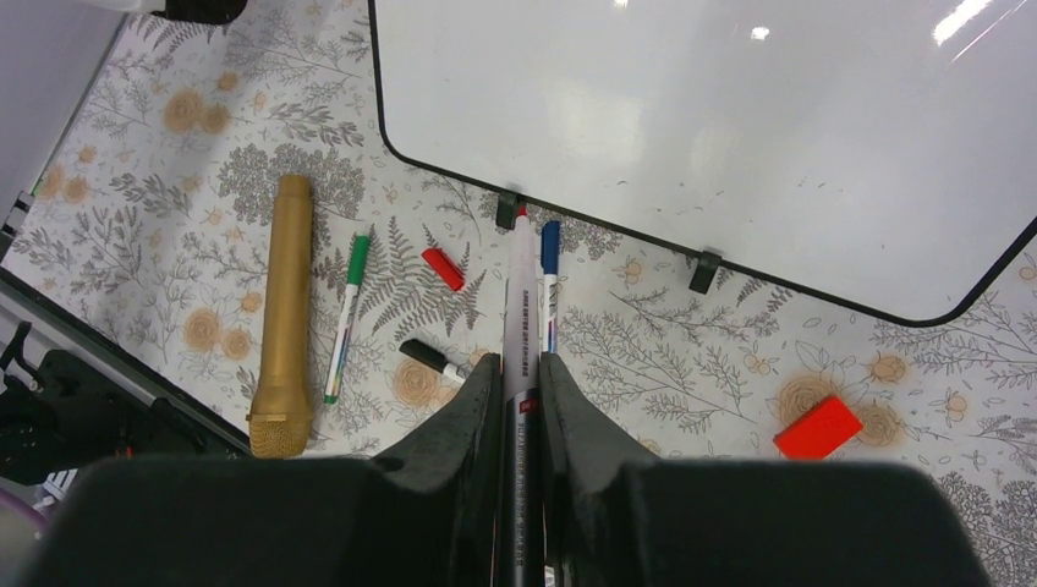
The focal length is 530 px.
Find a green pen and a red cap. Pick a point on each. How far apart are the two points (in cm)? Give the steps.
Green pen: at (357, 257), depth ≈ 44.2 cm
Red cap: at (433, 256), depth ≈ 42.6 cm
Difference in the image plane ≈ 6.6 cm
Depth difference = 44.2 - 42.6 = 1.6 cm
Distance = √(difference in the image plane² + depth difference²) = √(6.6² + 1.6²) = 6.8 cm
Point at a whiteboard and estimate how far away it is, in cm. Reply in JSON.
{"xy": [797, 135], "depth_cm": 29.7}
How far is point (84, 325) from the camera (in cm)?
50.8
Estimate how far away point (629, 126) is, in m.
0.335
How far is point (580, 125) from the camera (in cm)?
34.7
